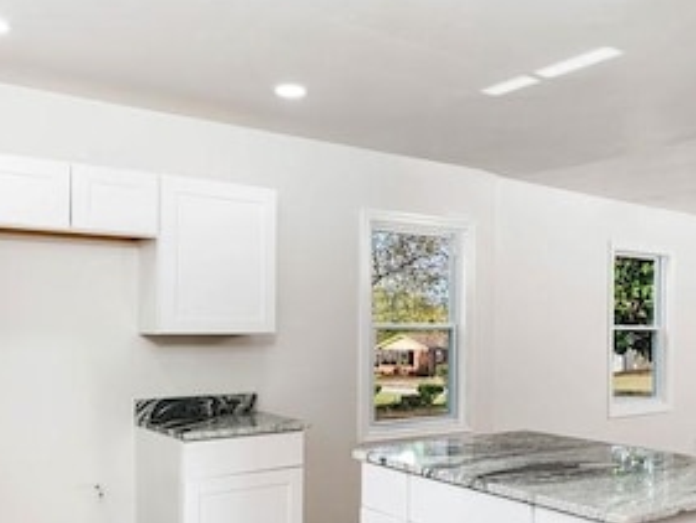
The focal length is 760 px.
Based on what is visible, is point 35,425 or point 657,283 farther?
point 657,283

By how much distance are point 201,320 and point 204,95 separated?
1063 mm

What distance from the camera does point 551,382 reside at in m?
5.57

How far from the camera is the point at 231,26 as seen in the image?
2913 millimetres

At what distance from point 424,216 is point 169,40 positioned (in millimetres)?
2297

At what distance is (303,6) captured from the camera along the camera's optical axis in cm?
270

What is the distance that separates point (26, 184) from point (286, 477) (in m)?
1.72

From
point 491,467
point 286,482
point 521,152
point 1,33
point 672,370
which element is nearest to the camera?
point 491,467

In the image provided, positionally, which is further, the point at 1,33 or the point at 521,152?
the point at 521,152

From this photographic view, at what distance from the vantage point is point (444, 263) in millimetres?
5207

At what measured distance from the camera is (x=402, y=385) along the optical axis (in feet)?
16.3

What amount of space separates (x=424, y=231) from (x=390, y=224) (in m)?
0.29

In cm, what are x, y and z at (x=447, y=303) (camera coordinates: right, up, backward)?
(70, -30, -519)

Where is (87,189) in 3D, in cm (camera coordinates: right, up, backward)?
(-113, 30, -363)

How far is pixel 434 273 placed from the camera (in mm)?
5159

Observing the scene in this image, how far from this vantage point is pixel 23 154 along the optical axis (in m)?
3.78

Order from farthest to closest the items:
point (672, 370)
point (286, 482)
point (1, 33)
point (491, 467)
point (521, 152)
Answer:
point (672, 370) → point (521, 152) → point (286, 482) → point (1, 33) → point (491, 467)

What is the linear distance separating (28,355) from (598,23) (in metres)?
2.88

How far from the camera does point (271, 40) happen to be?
9.95ft

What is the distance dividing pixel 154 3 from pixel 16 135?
1.36 metres

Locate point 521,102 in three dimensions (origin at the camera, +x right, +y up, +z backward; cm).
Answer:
(84, 74, -363)

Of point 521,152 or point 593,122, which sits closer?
point 593,122

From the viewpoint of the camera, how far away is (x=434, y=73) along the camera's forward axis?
3283 millimetres
